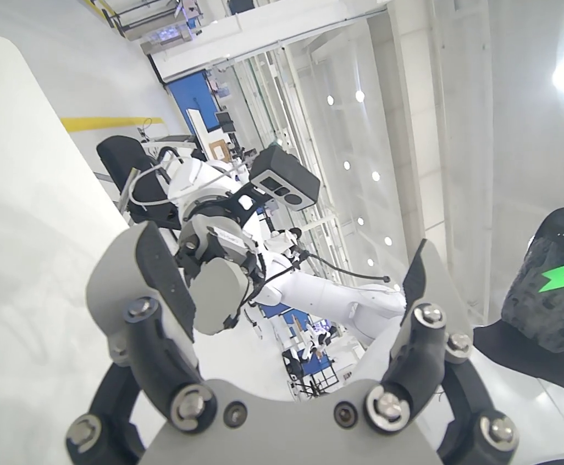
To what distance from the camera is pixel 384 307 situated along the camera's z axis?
1.719 feet

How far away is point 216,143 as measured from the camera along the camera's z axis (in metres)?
2.535

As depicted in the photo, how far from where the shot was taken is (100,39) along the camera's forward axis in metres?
2.839

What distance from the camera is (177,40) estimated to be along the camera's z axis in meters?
4.315

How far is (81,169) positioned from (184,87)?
16.656ft

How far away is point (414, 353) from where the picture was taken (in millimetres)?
70

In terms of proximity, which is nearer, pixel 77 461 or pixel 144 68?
pixel 77 461

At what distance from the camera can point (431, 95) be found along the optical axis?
12.498 ft

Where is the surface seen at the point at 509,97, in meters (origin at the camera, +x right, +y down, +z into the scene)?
(2.748, -1.635, 2.906)

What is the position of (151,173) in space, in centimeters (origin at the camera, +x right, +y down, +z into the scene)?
(-68.6, -30.9, 138.5)

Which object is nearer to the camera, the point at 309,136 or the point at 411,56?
the point at 411,56

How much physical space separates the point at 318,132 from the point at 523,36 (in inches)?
151.24

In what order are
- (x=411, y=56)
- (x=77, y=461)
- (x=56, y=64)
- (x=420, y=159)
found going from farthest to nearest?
(x=420, y=159) > (x=411, y=56) > (x=56, y=64) > (x=77, y=461)

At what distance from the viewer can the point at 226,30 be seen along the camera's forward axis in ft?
13.844

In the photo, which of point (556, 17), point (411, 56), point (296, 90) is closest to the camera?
point (556, 17)

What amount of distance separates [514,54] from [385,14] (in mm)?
2005

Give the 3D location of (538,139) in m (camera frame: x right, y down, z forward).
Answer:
(3.019, -1.094, 2.793)

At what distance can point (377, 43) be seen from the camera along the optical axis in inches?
161.04

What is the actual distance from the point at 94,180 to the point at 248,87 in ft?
18.794

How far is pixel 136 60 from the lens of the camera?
3.978m

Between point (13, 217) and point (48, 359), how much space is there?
20.4 cm

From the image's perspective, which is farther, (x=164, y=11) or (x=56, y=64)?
(x=164, y=11)

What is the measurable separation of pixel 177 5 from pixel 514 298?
198.27 inches
